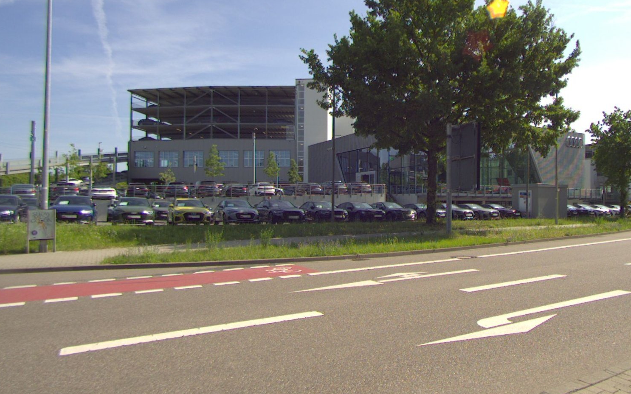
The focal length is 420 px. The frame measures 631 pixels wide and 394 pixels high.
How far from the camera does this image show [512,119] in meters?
21.2

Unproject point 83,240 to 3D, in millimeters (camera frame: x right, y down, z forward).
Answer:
(-7552, 1373, 14452)

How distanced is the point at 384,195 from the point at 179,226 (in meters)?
35.4

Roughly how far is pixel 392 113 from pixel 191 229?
1164cm

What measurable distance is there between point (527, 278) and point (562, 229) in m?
13.6

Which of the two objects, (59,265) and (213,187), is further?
(213,187)

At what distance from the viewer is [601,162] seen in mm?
33805

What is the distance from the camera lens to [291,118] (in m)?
79.6

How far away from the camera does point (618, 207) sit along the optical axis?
1277 inches

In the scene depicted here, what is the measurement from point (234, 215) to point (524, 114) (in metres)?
16.4

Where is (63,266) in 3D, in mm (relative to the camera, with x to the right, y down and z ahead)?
(-6272, 1674, 11068)

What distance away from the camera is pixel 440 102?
63.4 ft

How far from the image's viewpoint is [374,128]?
22.9 metres

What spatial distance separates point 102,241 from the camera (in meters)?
14.5

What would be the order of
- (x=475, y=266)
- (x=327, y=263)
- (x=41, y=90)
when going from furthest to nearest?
1. (x=41, y=90)
2. (x=327, y=263)
3. (x=475, y=266)

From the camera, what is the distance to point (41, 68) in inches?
526

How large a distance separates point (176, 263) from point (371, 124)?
1410cm

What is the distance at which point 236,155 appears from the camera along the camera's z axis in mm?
81190

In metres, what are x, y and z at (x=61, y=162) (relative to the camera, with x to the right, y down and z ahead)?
(-24.81, -3.30, 43.37)

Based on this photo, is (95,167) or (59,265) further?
(95,167)

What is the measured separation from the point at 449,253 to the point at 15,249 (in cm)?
1292

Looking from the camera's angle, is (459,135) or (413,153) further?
(413,153)

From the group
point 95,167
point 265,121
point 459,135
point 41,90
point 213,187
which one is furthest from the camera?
point 265,121
